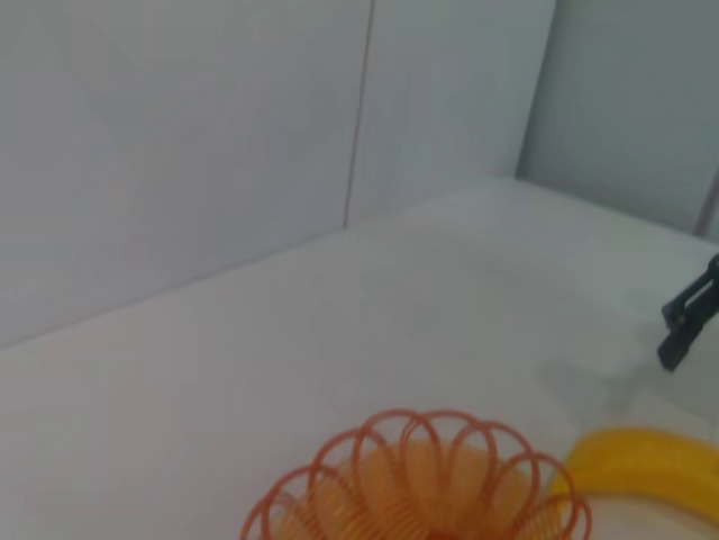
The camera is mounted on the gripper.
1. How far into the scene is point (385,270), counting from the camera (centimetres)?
Around 62 cm.
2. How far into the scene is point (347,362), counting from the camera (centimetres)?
Around 48 cm.
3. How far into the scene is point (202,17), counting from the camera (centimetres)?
Around 46 cm.
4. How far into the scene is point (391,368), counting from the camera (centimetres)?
Around 48 cm.
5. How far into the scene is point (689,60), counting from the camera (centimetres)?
Around 79 cm.
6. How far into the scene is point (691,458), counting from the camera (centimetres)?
Around 41 cm.
